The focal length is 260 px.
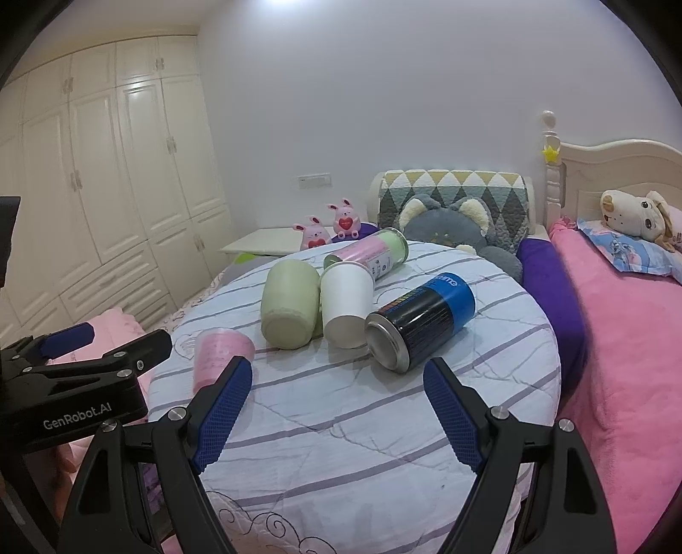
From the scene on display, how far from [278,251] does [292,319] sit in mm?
1173

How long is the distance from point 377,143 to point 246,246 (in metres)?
1.018

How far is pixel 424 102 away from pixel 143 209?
1.868 meters

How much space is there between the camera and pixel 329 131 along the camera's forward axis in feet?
4.175

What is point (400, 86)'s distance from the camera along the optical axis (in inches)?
37.27

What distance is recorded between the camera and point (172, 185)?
158.0 centimetres

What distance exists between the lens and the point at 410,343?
218 millimetres

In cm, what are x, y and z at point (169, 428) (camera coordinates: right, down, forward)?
(-5.3, 4.3, 6.2)

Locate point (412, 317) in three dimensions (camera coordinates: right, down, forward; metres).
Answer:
(0.067, 0.023, 0.228)

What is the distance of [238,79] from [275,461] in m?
2.123

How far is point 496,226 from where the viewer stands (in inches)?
34.19

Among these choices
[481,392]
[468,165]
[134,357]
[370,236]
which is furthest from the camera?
[468,165]

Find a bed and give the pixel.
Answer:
(631, 341)

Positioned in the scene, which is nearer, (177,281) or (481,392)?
(481,392)

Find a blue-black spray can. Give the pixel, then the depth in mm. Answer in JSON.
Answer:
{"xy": [420, 320], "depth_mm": 228}

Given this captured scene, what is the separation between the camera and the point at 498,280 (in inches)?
13.83

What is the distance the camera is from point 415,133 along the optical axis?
1.052 metres

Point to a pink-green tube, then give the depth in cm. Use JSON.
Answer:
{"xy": [369, 254], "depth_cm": 38.4}

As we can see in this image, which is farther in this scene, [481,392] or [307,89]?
[307,89]

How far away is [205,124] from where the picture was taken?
1.650 meters
